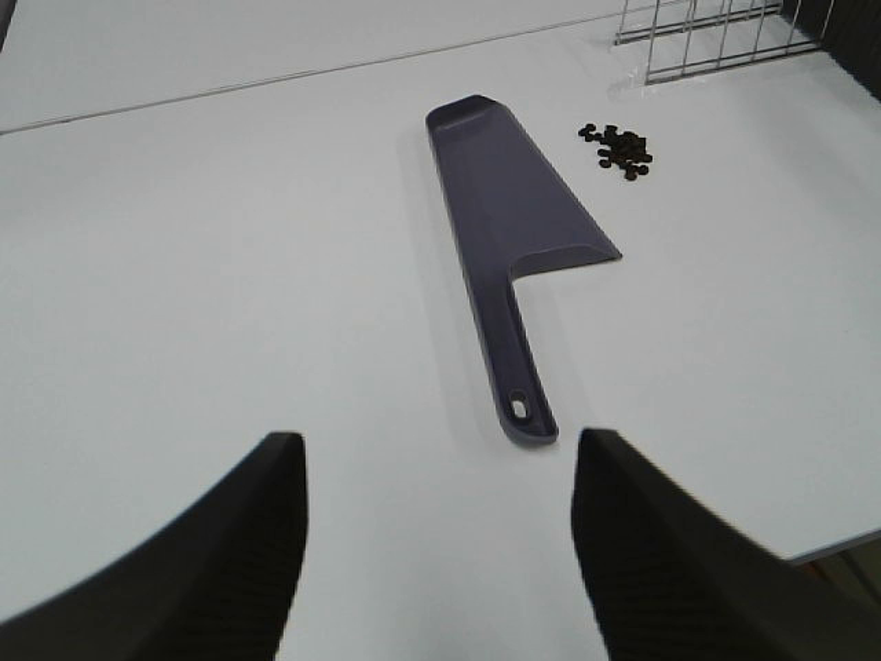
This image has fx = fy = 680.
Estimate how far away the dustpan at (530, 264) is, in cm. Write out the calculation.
Physical size ≈ 11.4 cm
Opposite edges: (465, 281), (612, 244)
Size in the image = √((612 - 465)² + (281 - 244)²) = 152 px
Distance = focal length × physical size / size in the image = 680 × 11.4 / 152 = 51.0 cm
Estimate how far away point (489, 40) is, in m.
0.727
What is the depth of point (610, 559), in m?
0.101
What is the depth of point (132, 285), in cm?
51.5
